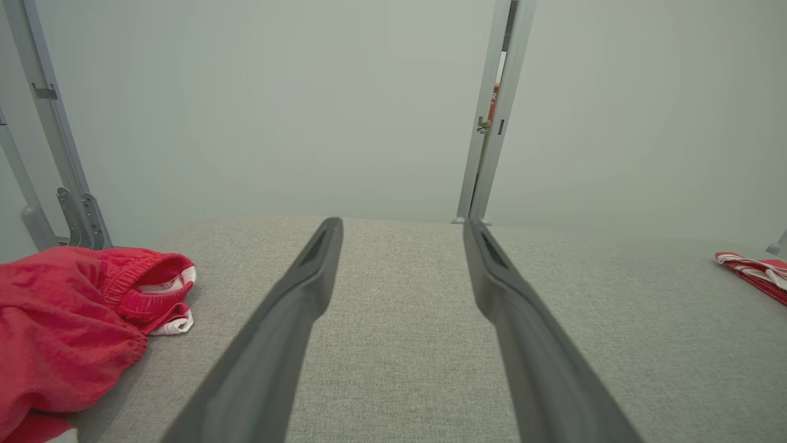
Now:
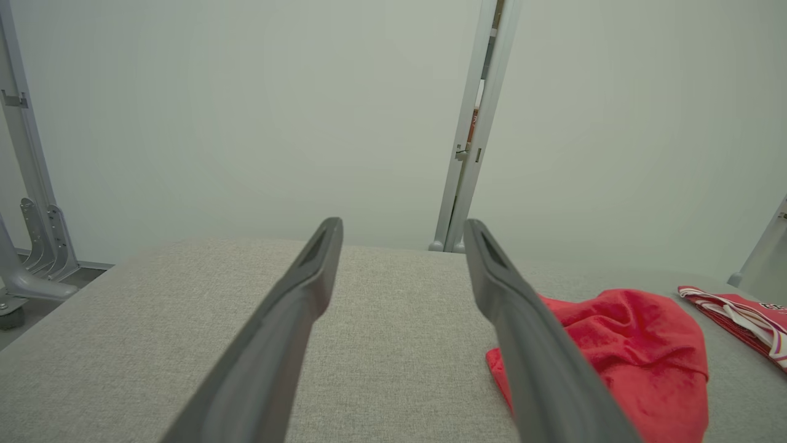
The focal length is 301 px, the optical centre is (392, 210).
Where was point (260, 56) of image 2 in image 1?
[277, 35]
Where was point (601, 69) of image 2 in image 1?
[631, 29]
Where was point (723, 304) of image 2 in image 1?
[765, 269]
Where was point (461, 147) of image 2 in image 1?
[483, 119]
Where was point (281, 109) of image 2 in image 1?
[300, 87]
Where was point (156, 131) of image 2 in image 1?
[180, 116]
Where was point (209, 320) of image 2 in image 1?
[247, 288]
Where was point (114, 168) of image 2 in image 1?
[141, 154]
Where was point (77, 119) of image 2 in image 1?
[104, 108]
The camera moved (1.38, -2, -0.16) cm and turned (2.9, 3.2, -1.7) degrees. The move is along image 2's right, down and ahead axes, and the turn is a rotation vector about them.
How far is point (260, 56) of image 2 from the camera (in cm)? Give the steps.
Same point in image 1: (277, 35)
Lens distortion: small
Without the rotation = (277, 35) rotated by (-2.9, -3.2, 1.7) degrees = (266, 48)
Parallax in y = 48 - 56 = -8 px, too small to triangulate
Depth by eye ~ 63.5 cm
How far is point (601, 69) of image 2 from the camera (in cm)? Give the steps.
Same point in image 1: (631, 29)
Lens distortion: too large to triangulate
Depth by eye ~ 67.6 cm
